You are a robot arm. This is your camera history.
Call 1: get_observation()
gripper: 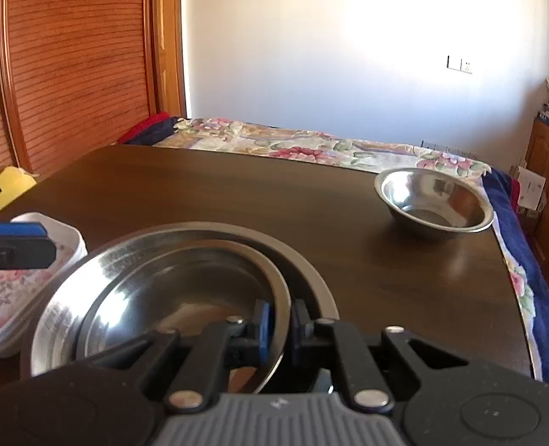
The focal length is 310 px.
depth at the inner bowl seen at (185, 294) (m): 0.18
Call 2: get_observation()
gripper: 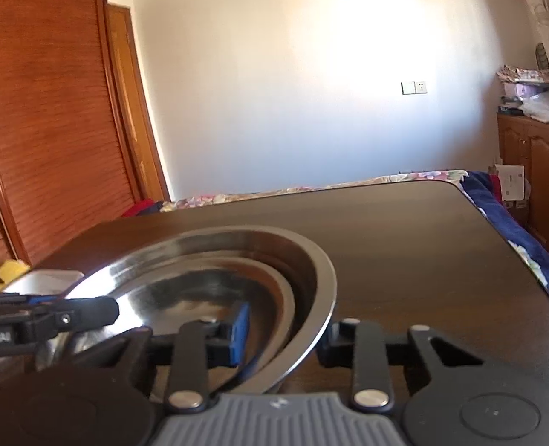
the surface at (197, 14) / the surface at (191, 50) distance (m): 0.29
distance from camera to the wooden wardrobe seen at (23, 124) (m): 0.80
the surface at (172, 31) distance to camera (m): 1.97
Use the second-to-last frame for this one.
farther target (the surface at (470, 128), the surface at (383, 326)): surface at (470, 128)
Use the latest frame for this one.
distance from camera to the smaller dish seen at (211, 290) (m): 0.19
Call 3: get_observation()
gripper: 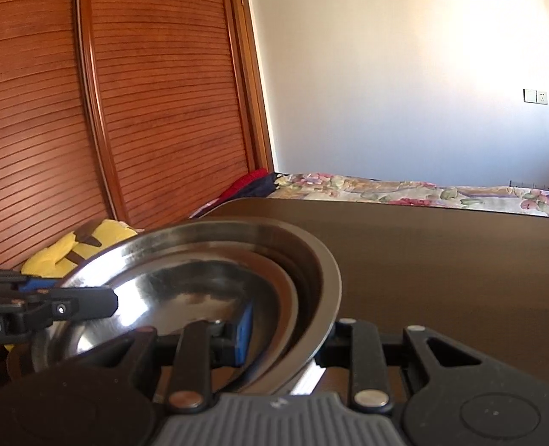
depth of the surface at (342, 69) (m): 1.90
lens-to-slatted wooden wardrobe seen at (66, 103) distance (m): 0.71
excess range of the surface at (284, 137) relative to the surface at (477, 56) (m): 0.95
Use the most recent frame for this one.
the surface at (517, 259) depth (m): 0.26
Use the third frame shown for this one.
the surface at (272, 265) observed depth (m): 0.16
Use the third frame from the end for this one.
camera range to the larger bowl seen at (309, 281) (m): 0.15
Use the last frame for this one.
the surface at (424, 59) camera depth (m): 1.60
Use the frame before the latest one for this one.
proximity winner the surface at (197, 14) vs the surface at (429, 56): surface at (429, 56)
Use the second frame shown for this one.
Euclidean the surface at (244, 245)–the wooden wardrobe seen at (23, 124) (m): 1.10
